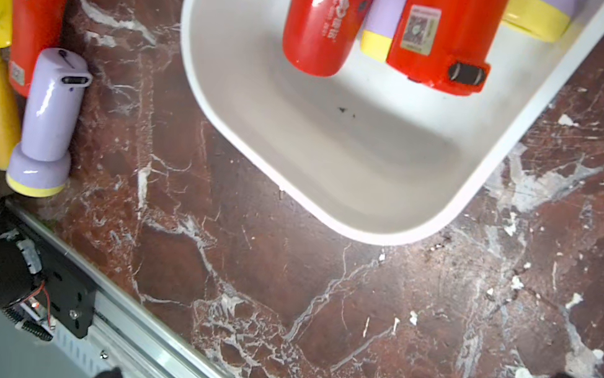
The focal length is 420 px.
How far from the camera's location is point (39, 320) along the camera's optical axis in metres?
0.507

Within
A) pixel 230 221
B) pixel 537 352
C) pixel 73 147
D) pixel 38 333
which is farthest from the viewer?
pixel 38 333

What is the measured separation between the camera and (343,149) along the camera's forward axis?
0.817 ft

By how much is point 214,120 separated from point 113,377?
14.3 cm

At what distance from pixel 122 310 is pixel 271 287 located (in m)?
0.190

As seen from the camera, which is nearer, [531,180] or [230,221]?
[531,180]

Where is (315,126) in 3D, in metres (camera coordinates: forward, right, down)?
(0.255, 0.009, -0.036)

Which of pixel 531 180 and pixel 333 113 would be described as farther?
pixel 333 113

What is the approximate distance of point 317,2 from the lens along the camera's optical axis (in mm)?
182

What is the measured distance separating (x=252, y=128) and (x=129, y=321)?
0.948ft

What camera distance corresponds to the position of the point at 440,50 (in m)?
0.143

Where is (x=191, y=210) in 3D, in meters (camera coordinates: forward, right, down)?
(0.346, -0.087, 0.014)

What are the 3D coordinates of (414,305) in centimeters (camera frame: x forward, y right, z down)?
(26.8, 7.2, 6.7)

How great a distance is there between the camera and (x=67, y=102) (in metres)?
0.353

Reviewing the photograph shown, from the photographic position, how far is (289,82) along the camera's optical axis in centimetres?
26.2

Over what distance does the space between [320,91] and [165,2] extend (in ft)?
0.451

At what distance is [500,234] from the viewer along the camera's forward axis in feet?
0.749

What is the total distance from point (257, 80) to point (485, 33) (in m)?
0.143

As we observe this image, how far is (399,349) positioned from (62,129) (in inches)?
12.43

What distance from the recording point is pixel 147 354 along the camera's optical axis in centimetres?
43.2

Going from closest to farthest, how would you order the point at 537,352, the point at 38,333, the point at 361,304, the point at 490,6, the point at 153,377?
the point at 490,6 < the point at 537,352 < the point at 361,304 < the point at 153,377 < the point at 38,333

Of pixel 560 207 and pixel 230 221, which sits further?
pixel 230 221

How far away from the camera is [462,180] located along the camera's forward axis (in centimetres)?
17.7
